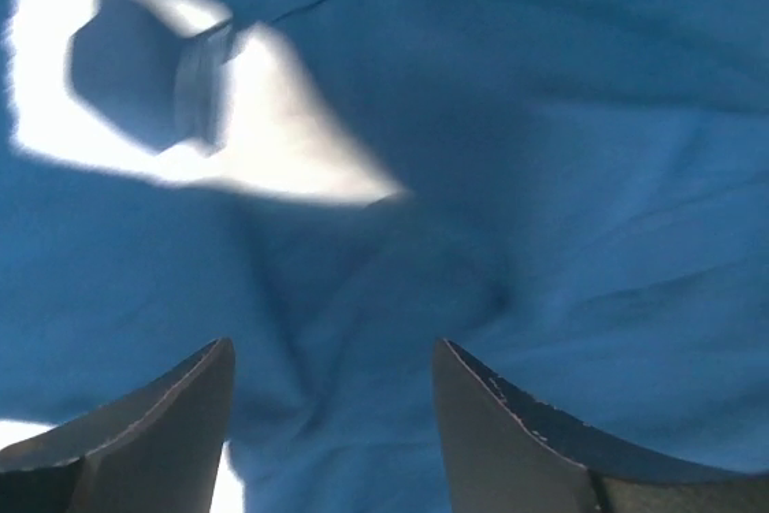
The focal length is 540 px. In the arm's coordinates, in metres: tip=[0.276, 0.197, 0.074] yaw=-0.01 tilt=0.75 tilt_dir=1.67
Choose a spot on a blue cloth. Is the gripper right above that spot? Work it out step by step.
Blue cloth: at (567, 111)
Spot straight below the gripper: (346, 319)
Error right in the image ≈ 0.079 m
Error up in the image ≈ 0.076 m
Image right, in the arm's axes = (cos(yaw), sin(yaw)) = (cos(-0.01), sin(-0.01)) = (1.000, -0.010)
Image up, in the arm's axes = (-sin(yaw), cos(yaw)) = (0.010, 1.000)
Move = error right × image right + error up × image up = 0.079 × (1.000, -0.010) + 0.076 × (0.010, 1.000) = (0.080, 0.075) m
Goal = tip + move = (0.276, 0.197) + (0.080, 0.075) = (0.356, 0.272) m
Distance to move = √(0.080² + 0.075²) = 0.110 m
Lined up (within 0.02 m)? 0.110 ≥ 0.02, so no
